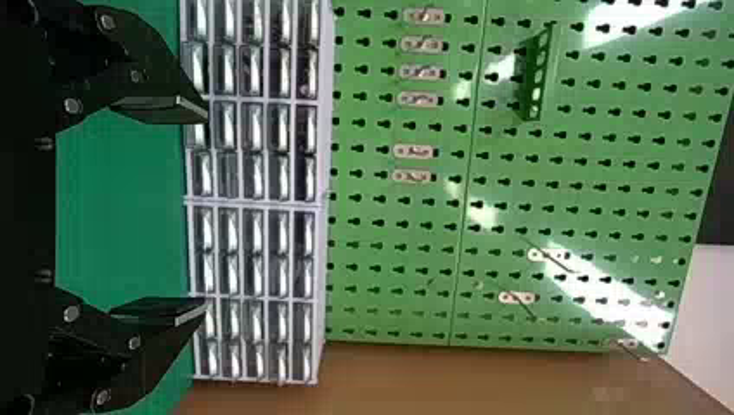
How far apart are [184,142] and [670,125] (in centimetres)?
92.6

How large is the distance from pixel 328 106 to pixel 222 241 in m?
0.31

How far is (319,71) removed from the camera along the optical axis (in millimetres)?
588

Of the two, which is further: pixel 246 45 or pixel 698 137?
pixel 698 137

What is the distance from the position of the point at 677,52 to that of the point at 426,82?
0.49 meters

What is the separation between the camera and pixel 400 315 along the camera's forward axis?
843 millimetres

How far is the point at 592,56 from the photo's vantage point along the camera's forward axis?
0.73m

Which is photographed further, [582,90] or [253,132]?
[582,90]

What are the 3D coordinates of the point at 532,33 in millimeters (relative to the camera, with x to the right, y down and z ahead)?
(317, -345, 720)

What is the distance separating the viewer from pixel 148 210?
0.53 m

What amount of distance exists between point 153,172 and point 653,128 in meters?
0.92

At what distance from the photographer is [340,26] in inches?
28.40

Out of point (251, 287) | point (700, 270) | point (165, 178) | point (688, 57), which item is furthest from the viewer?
point (700, 270)

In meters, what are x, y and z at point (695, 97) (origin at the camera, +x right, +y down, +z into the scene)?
(0.650, -0.226, 0.736)

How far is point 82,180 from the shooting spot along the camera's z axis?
39.8 cm

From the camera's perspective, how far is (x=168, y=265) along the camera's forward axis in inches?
23.41

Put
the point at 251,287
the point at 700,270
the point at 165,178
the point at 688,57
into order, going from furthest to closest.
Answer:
the point at 700,270 → the point at 688,57 → the point at 251,287 → the point at 165,178

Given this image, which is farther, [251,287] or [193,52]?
[251,287]

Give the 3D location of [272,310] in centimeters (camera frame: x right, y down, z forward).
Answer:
(-17.4, 18.0, 67.5)

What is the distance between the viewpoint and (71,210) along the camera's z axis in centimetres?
38.7

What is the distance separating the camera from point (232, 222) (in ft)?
2.09

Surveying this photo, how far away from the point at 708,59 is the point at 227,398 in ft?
3.71

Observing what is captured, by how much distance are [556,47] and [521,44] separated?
8.9 centimetres
